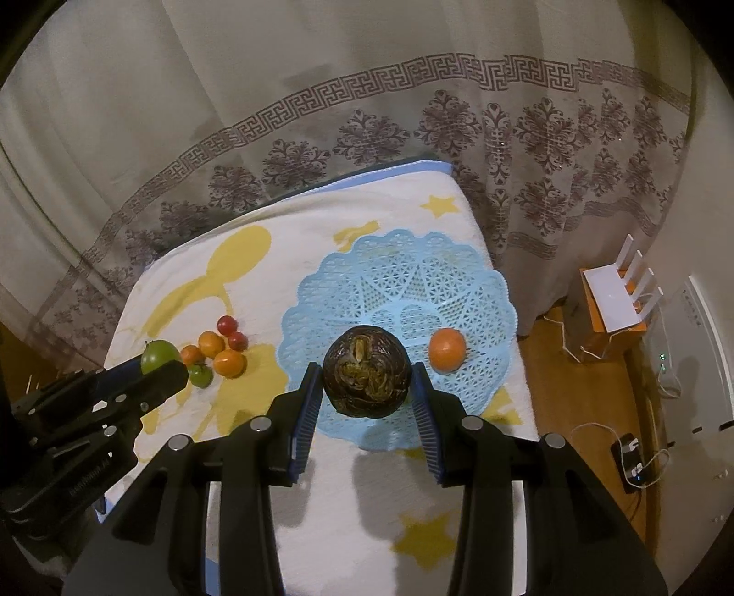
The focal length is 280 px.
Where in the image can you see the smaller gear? I can't tell, because I don't see any smaller gear.
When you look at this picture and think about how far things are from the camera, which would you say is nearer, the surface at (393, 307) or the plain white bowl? I don't see any plain white bowl in this image.
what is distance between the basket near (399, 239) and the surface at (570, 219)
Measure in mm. Best guess: 568 millimetres.
